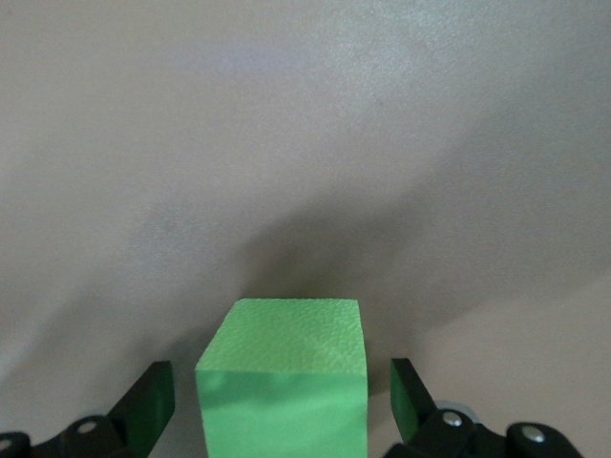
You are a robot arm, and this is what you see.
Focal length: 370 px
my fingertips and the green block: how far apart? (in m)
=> Approximately 0.040 m
